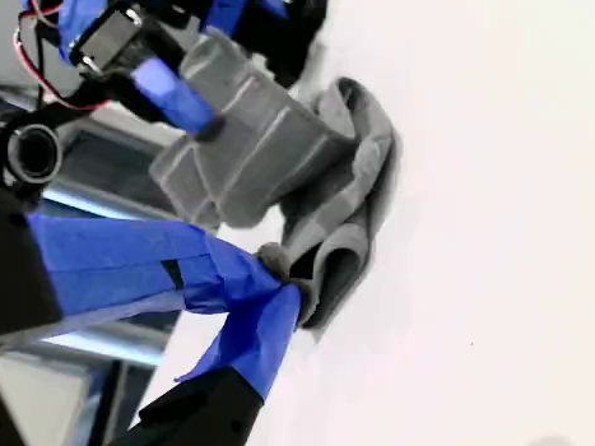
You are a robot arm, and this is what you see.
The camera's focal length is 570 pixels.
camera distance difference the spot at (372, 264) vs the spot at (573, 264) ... 12.0 centimetres.
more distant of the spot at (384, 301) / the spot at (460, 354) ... The spot at (384, 301).
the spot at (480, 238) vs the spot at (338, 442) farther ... The spot at (338, 442).
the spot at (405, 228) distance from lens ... 25.8 centimetres.
